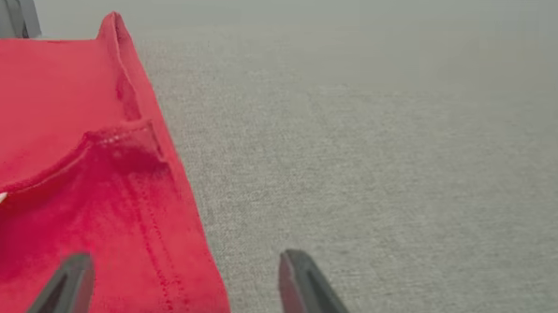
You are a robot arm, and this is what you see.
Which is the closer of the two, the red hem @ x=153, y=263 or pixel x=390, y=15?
red hem @ x=153, y=263
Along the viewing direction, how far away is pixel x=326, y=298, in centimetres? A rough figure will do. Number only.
9
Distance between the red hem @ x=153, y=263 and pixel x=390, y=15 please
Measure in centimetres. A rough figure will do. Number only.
62
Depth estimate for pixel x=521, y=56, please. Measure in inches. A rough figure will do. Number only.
12
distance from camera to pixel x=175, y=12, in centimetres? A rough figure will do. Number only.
61
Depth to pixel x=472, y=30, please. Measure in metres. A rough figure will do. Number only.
0.34
